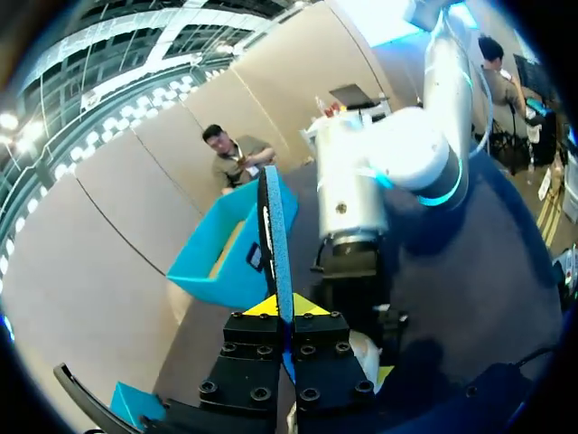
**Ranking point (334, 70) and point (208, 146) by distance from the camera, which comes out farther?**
Point (208, 146)

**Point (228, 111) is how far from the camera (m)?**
About 2.02 m

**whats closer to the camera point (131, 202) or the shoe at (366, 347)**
The shoe at (366, 347)

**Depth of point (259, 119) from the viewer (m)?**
About 2.24 m

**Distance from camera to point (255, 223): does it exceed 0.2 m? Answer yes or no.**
Yes

